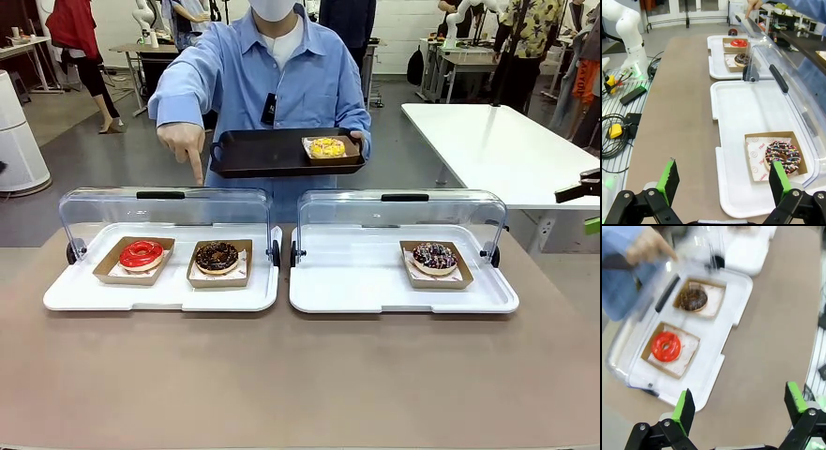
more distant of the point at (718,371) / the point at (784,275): The point at (784,275)
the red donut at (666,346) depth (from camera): 48.1 cm
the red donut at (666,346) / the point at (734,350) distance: 19.8 cm
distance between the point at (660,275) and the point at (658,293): 5.5 cm
